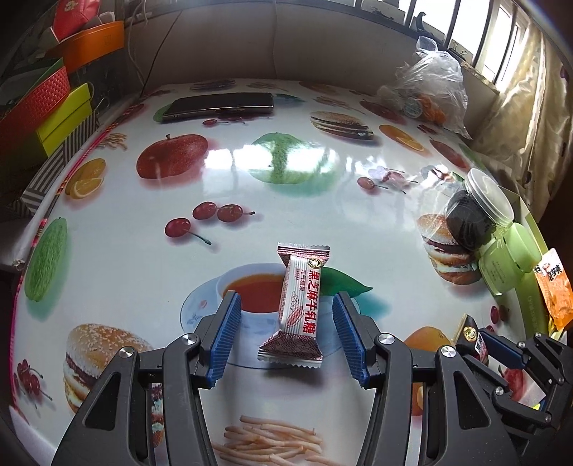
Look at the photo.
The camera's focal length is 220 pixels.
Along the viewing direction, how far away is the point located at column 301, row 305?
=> From the viewpoint of this photo, the point located at column 301, row 305 is 0.111 m away.
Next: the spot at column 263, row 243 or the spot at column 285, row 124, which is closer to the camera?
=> Between the spot at column 263, row 243 and the spot at column 285, row 124, the one that comes first in depth is the spot at column 263, row 243.
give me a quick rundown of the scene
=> A black two-finger gripper is over a glossy white table surface printed with fruit and burgers. A small wrapped item lies between the fingers, with a flat black object toward the back. Jars and a clear plastic bag sit along the right side.
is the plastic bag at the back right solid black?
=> No, that bag is clear.
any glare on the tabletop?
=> Yes, bright window-like reflections
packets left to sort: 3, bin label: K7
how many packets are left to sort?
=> There are 3 packets left to sort.
